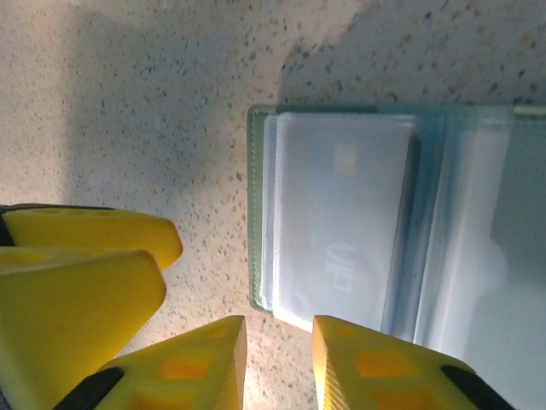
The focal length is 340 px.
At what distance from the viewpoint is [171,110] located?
0.196 metres

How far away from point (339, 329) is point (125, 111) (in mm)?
207

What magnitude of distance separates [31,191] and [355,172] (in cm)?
37.5

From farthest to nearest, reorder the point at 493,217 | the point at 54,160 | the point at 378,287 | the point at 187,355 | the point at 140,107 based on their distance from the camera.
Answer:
the point at 54,160
the point at 140,107
the point at 378,287
the point at 493,217
the point at 187,355

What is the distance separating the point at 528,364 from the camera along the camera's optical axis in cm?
10.7

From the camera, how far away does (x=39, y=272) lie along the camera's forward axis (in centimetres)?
6.6

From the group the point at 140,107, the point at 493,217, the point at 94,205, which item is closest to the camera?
the point at 493,217

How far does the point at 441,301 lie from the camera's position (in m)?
0.119

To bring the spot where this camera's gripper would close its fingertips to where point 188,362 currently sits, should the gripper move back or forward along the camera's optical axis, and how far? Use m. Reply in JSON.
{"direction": "back", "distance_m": 0.023}

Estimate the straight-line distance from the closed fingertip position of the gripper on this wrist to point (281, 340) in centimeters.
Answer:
9.5

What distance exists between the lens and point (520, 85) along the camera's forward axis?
0.100 meters

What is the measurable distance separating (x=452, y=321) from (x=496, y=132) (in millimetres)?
66

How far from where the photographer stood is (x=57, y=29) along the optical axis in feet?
0.844

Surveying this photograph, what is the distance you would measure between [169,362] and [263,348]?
13.1 centimetres

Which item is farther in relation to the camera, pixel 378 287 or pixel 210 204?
pixel 210 204

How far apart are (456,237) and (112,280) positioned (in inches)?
4.15

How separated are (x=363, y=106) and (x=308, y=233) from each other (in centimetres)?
5.5

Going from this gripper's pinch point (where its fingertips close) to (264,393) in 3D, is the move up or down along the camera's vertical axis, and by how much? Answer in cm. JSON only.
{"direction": "down", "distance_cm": 7.5}

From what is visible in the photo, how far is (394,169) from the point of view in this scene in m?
0.115

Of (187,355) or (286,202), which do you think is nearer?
(187,355)

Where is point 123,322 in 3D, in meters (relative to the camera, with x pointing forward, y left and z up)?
(0.078, 0.036, -0.027)

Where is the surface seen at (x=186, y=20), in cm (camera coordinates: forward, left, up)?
(17.5, 4.6, 9.9)

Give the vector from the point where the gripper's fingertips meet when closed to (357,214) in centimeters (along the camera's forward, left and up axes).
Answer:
(3.4, -3.0, 3.2)

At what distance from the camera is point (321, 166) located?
0.131 meters

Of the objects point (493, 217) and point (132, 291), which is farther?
point (493, 217)

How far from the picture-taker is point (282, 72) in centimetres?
14.7

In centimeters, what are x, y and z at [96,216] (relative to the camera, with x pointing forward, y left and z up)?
(12.7, 6.8, -0.3)
